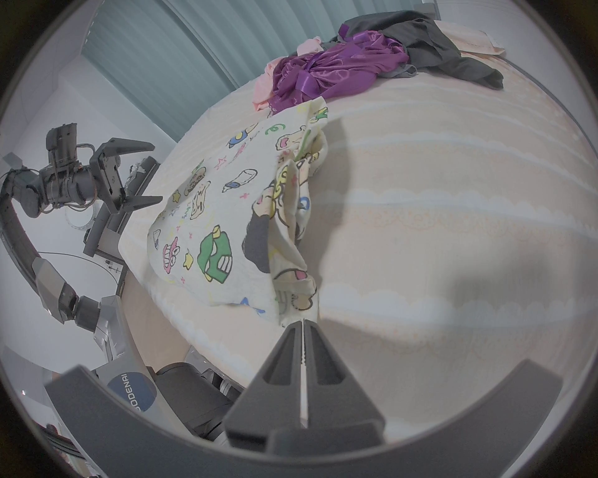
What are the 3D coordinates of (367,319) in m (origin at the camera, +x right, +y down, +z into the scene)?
(0.042, 0.048, 0.088)

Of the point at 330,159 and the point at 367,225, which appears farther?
the point at 330,159

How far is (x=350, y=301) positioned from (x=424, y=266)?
52 mm

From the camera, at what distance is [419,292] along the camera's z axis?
8.0 centimetres

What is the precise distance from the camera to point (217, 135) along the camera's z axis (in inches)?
16.06

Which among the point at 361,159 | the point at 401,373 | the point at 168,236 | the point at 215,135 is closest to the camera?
the point at 401,373

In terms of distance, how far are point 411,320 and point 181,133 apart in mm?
2908

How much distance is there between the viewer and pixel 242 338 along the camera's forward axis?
11.8 centimetres

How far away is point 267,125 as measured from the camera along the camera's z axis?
0.511 ft

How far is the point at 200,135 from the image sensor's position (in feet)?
1.895

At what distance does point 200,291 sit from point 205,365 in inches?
14.80

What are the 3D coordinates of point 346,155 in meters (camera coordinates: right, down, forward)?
(0.049, -0.086, 0.150)

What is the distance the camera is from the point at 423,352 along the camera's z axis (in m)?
0.066

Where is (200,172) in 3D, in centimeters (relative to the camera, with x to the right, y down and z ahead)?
(-14.9, -10.2, 21.1)

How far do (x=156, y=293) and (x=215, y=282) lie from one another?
225 mm

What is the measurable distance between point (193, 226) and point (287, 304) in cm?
11.9

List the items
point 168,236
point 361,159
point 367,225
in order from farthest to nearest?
point 168,236 → point 361,159 → point 367,225

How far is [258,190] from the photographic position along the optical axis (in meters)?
0.108

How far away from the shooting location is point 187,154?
51.2 centimetres

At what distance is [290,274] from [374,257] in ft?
0.184

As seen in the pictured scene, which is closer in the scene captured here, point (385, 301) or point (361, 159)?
point (385, 301)

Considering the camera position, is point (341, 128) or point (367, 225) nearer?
point (367, 225)

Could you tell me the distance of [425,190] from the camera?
0.101m
